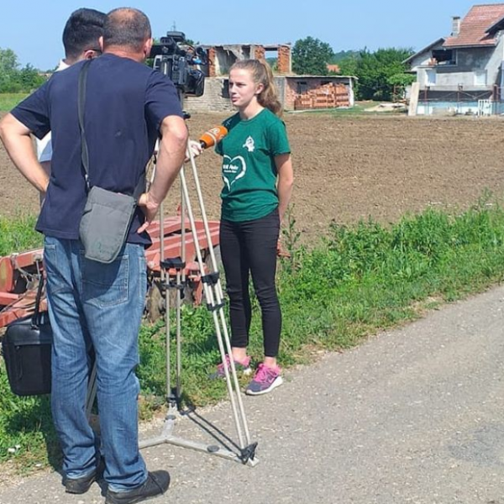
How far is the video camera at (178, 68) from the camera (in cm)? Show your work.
Edges: (182, 32), (182, 96)
True size ≈ 32.9 cm
Size in pixels = 96 - 32 = 64 px
Focal length ≈ 860 px
Depth = focal length · true size / size in pixels = 860 · 32.9 / 64 = 442.1 cm
